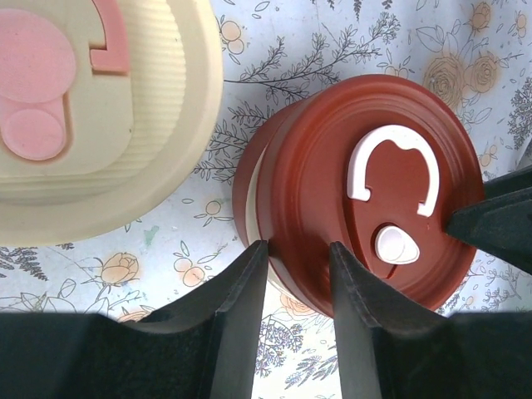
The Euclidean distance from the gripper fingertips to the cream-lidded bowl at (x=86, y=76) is 0.096 meters.
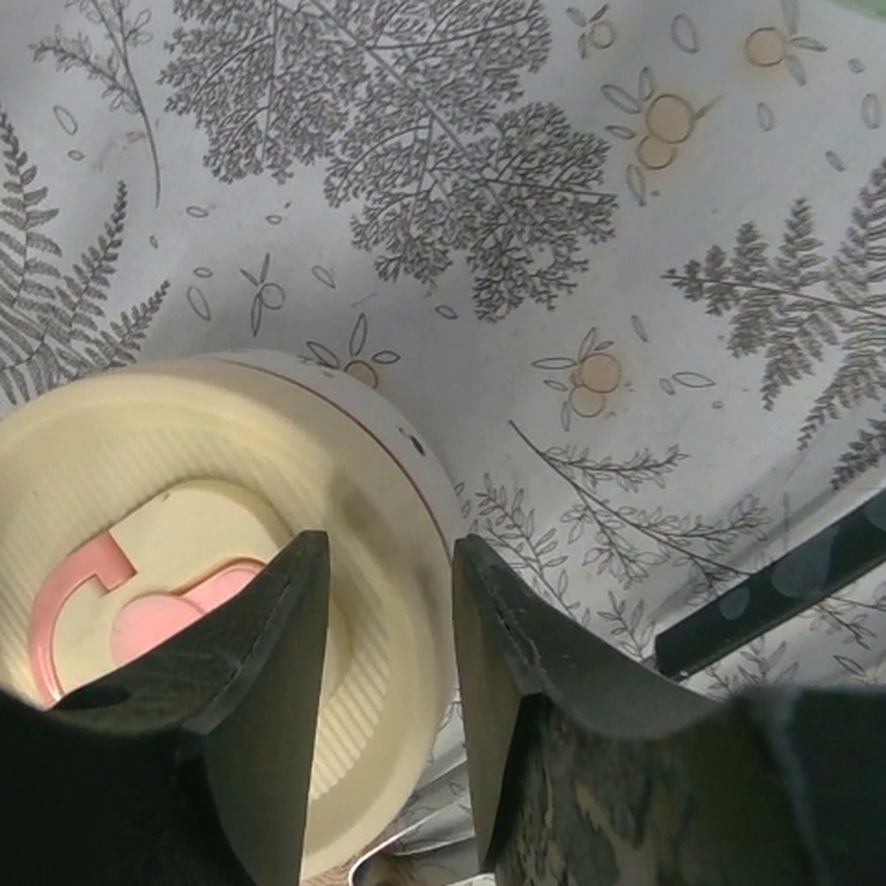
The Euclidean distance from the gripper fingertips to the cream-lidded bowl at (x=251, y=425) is 0.035 meters.
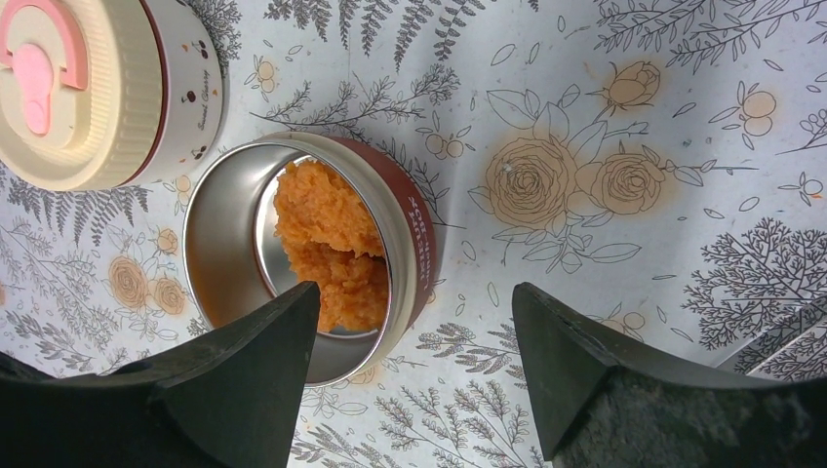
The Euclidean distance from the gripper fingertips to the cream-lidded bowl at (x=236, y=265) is 0.122 meters.
